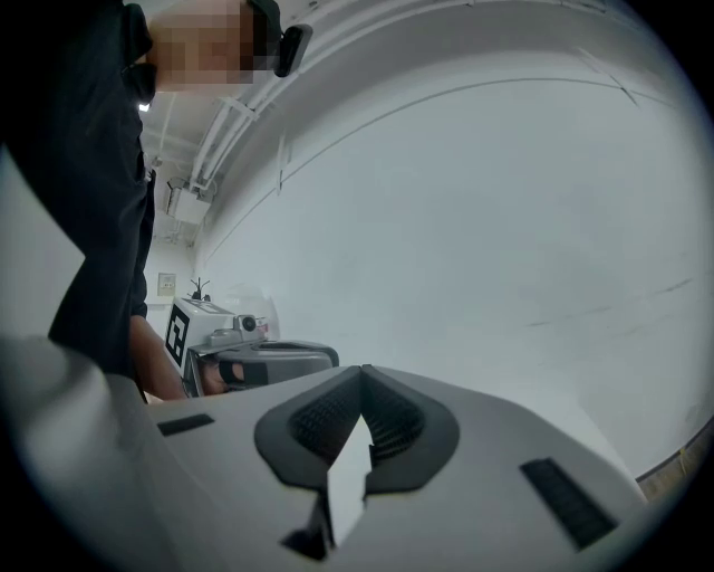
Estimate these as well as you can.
Question: Let me know the depth of pixel (501, 346). (Unit: centimetres)
Answer: Approx. 40.3cm

Question: In this image, which is closer: pixel (225, 279) or pixel (472, 208)?
Answer: Pixel (472, 208)

Question: What is the distance between the camera and pixel (252, 145)? (Unit: centimetres)
Answer: Approx. 145.3cm

